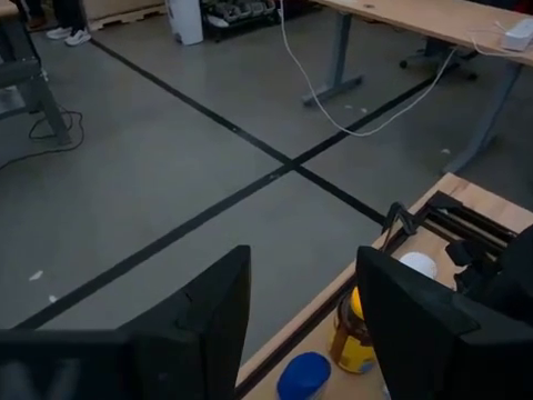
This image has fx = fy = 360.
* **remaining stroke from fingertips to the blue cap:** 21.3 cm
